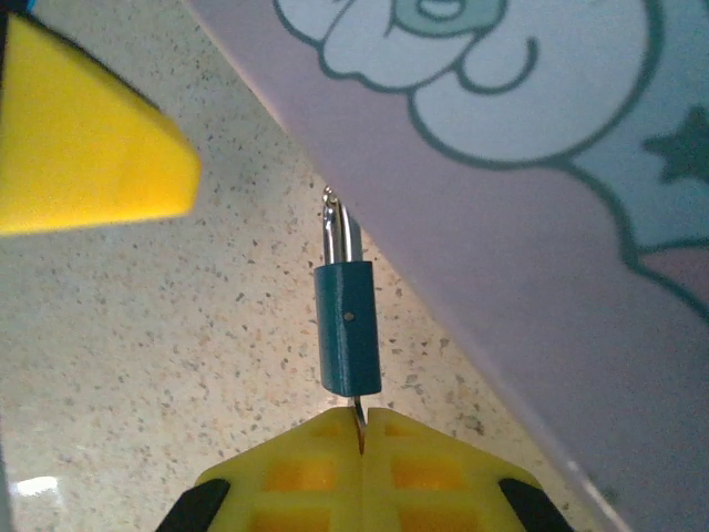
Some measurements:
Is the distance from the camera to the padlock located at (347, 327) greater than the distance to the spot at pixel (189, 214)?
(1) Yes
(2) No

(2)

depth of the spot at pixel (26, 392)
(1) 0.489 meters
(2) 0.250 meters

(2)

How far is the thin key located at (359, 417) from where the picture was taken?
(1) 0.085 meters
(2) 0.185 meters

(1)

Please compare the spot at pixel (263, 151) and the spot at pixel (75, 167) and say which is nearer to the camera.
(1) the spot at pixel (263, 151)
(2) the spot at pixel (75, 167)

(2)

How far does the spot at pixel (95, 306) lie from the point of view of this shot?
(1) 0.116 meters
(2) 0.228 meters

(2)

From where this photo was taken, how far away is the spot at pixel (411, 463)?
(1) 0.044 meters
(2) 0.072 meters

(2)

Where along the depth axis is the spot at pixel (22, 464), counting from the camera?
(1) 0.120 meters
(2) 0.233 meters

(2)

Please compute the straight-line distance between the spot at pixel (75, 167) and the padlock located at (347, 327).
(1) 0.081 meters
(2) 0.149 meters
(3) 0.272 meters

(1)

